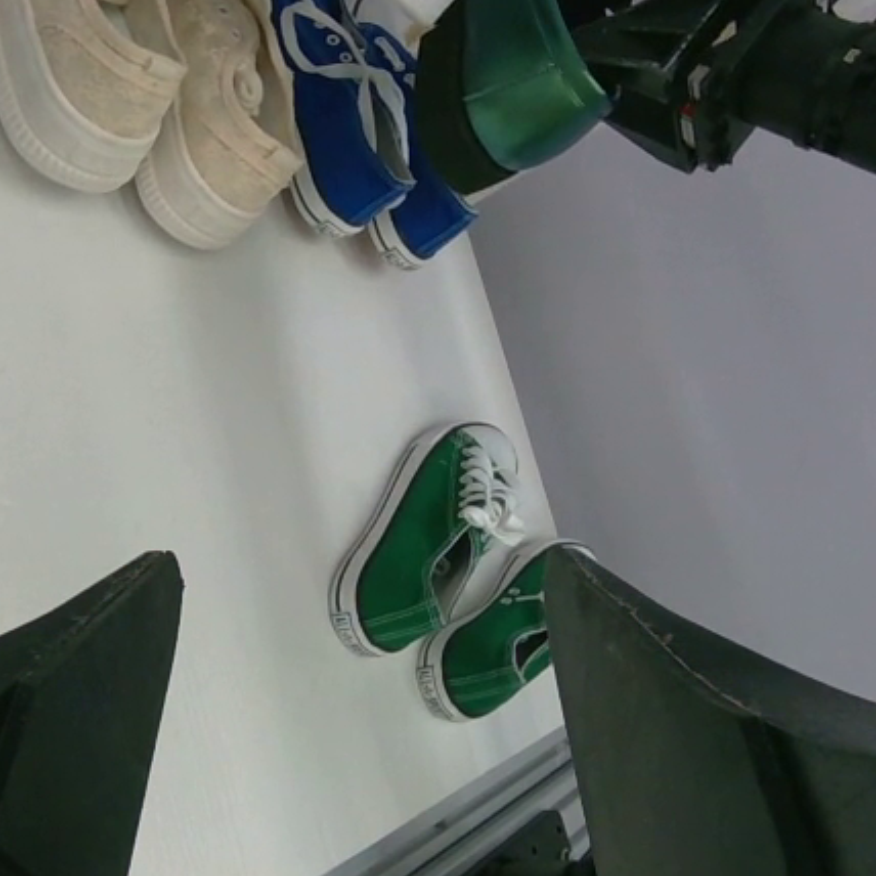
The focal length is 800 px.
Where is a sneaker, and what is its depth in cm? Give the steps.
Pixel: (451, 496)
Edges: (376, 512), (474, 568)
Size in pixels = sqrt((474 - 376)**2 + (568 - 512)**2) = 113 px
Real size ~ 8.0 cm
Depth = focal length * real size / size in pixels = 800 * 8.0 / 113 = 56.6 cm
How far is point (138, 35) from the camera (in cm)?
41.4
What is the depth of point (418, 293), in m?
0.720
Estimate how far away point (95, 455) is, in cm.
43.1
